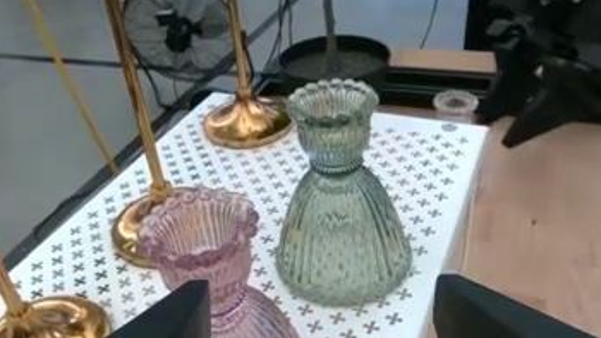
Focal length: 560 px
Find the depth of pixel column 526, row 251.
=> About 473 millimetres from the camera.
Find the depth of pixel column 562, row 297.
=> About 429 millimetres from the camera.
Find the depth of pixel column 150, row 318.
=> About 84 millimetres from the camera.
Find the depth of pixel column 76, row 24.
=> About 3766 millimetres from the camera.
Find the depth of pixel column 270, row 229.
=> About 310 millimetres from the camera.
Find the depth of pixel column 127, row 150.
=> About 2352 millimetres from the camera.
